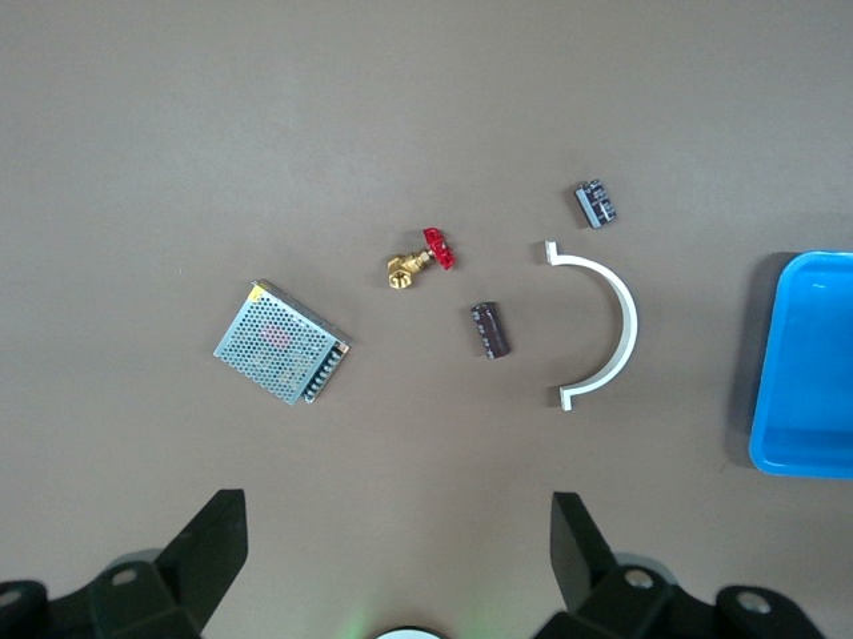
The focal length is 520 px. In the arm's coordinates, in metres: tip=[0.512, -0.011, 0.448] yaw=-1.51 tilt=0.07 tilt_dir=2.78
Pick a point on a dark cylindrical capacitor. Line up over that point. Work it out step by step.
Dark cylindrical capacitor: pixel (487, 320)
Where the gripper would land: (433, 318)
Offset right in the picture ≈ 0.062 m
Offset up in the picture ≈ 0.000 m
Picture right, in the arm's axes = (cos(yaw), sin(yaw)) = (cos(-1.51), sin(-1.51)) = (0.061, -0.998)
Picture up, in the arm's axes = (-sin(yaw), cos(yaw)) = (0.998, 0.061)
Move = offset right × picture right + offset up × picture up = 0.062 × (0.061, -0.998) + 0.000 × (0.998, 0.061) = (0.004, -0.062) m
New position = tip + move = (0.512, -0.011) + (0.004, -0.062) = (0.516, -0.073) m
Distance to move = √(0.004² + (-0.062)²) = 0.062 m
Lined up before the move (within 0.02 m)? 0.062 ≥ 0.02, so no
